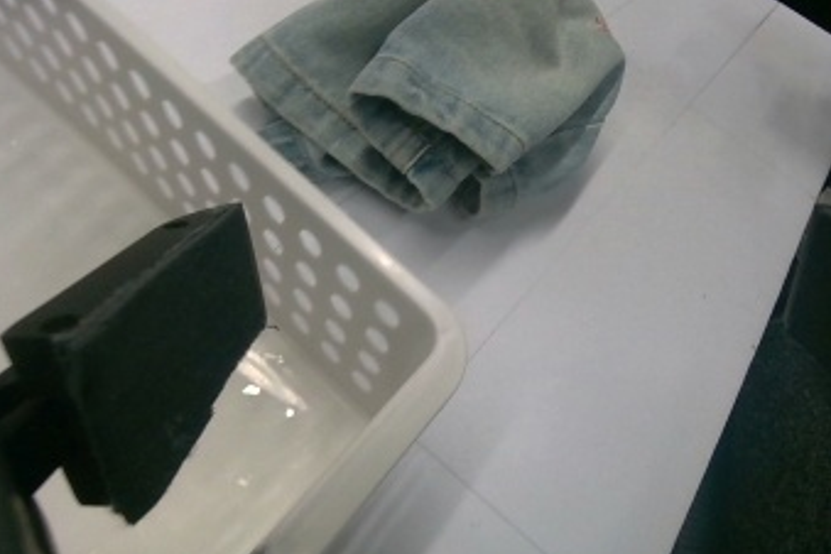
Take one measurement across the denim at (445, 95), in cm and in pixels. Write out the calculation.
True span: about 17.1 cm
Endpoints: (258, 95), (616, 95)
Apparent span = 616 - 258 = 358 px
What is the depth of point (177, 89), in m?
0.148
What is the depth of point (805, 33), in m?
0.494
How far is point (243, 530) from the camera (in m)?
0.168
